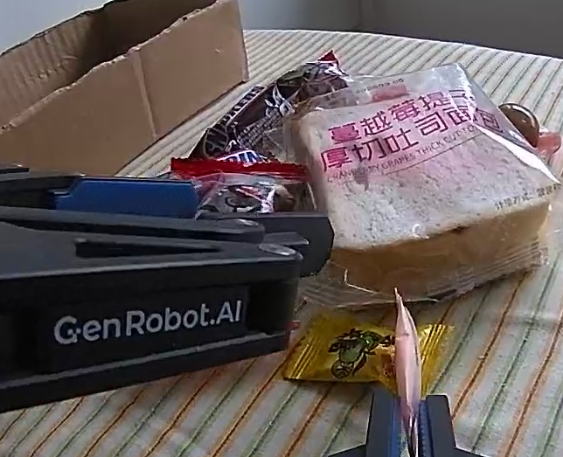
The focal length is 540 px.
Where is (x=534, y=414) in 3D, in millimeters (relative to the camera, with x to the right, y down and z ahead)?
(70, 52, 132)

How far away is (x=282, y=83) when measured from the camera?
0.287 m

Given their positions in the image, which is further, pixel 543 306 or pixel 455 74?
pixel 455 74

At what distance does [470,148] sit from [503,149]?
12 mm

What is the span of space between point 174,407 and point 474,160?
128mm

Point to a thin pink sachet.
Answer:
(408, 356)

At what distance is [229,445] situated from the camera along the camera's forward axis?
0.146 metres

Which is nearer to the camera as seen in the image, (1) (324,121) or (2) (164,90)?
(1) (324,121)

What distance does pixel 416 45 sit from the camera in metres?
0.371

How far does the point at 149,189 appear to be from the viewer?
0.145 meters

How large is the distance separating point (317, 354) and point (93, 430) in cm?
7.8

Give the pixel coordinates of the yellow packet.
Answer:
(361,344)

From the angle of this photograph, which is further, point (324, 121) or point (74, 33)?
point (74, 33)

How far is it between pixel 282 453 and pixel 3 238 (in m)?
0.097

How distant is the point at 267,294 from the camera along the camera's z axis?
0.329ft

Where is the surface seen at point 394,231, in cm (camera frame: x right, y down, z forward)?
(3.4, 0.1, 16.2)

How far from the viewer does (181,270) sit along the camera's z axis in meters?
0.088

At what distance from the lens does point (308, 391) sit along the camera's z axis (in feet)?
0.511

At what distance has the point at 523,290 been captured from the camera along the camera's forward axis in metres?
0.170
